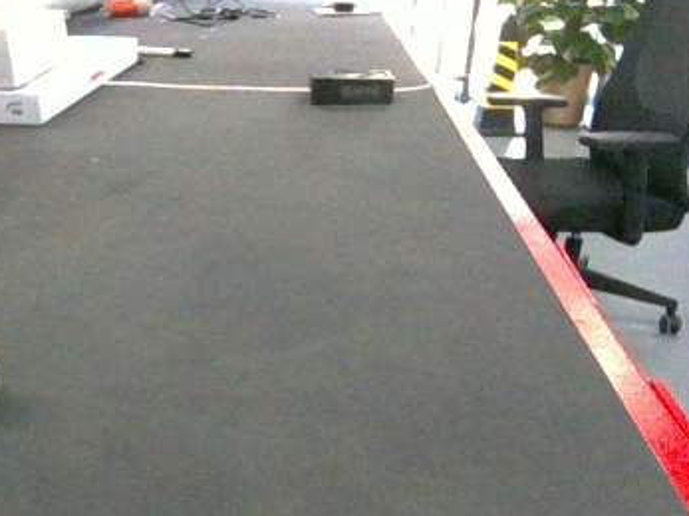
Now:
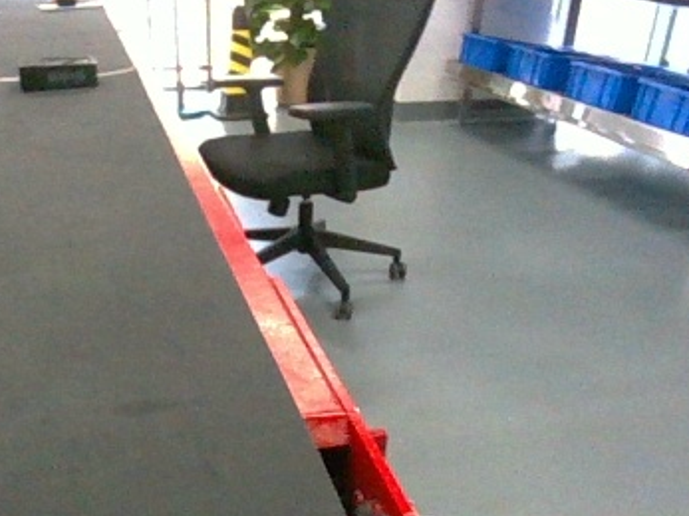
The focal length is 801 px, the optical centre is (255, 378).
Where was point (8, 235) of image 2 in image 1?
[319, 280]
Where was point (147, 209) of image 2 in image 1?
[474, 263]
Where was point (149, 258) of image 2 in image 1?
[488, 332]
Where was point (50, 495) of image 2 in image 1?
out of view
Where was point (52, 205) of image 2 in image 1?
[363, 246]
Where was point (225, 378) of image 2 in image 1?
out of view
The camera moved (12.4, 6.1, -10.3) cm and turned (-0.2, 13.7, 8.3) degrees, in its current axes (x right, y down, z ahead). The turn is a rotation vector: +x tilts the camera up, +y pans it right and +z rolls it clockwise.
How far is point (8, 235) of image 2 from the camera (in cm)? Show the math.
In image 1: (319, 280)
Lens distortion: small
Without the rotation = (319, 280) rotated by (0.2, -13.7, -8.3) degrees = (112, 282)
Parallax in x = 112 - 8 = 104 px
Pixels from centre = 112 - 255 = -143 px
Depth = (focal length * move right - pixels from centre * move ahead) / parallax = (801 * 12.4 - (-143) * (-10.3)) / 104 = (9932.4 - 1472.9) / 104 = 8459.5 / 104 = 81.3 cm
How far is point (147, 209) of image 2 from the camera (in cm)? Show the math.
In image 1: (474, 263)
Lens distortion: small
Without the rotation = (474, 263) rotated by (0.2, -13.7, -8.3) degrees = (260, 248)
Parallax in x = 260 - 147 = 113 px
Pixels from centre = 260 - 255 = 5 px
Depth = (focal length * move right - pixels from centre * move ahead) / parallax = (801 * 12.4 - 5 * (-10.3)) / 113 = (9932.4 - (-51.5)) / 113 = 9983.9 / 113 = 88.4 cm
